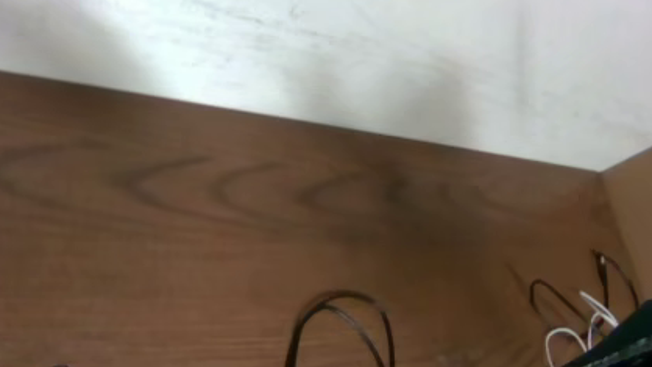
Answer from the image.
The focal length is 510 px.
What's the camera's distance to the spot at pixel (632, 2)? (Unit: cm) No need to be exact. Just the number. 54
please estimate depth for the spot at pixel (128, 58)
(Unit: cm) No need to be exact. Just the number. 50
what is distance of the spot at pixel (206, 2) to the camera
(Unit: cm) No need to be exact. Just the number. 45
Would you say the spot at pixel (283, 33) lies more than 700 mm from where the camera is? no
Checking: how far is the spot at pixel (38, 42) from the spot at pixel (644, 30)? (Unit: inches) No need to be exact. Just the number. 25
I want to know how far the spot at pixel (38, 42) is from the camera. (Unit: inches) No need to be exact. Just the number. 18
